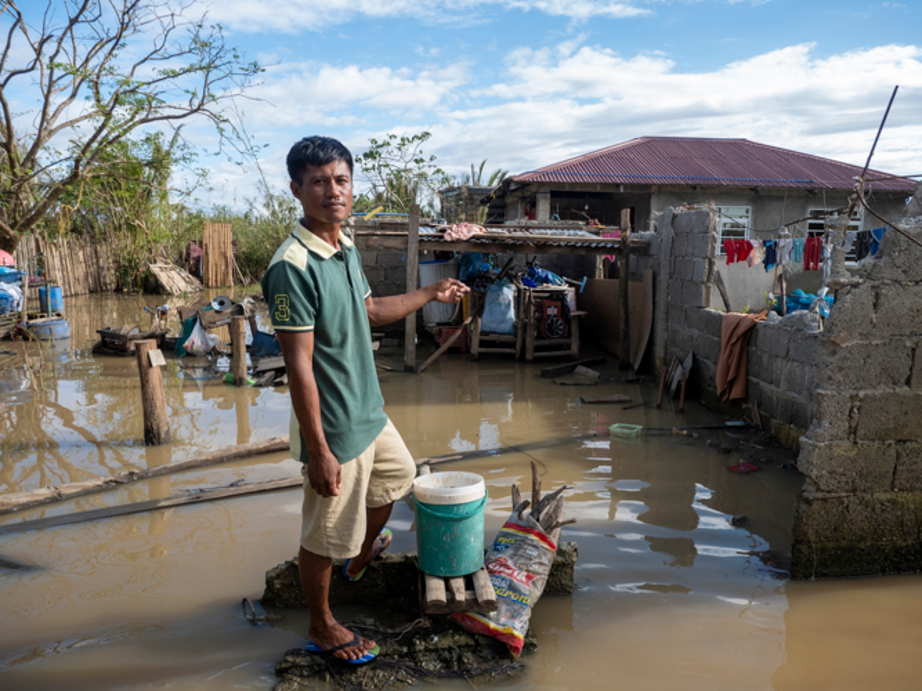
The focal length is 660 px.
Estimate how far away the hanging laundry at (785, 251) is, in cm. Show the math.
Edges: (785, 238), (785, 264)
Real size ~ 31.5 cm
Size in pixels = 264 - 238 = 26 px
Depth = focal length * real size / size in pixels = 660 * 31.5 / 26 = 799.6 cm
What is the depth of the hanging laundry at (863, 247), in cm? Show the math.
Edges: (864, 230), (861, 259)
Real size ~ 33.2 cm
Size in pixels = sqrt((864 - 861)**2 + (259 - 230)**2) = 29 px
Depth = focal length * real size / size in pixels = 660 * 33.2 / 29 = 755.6 cm
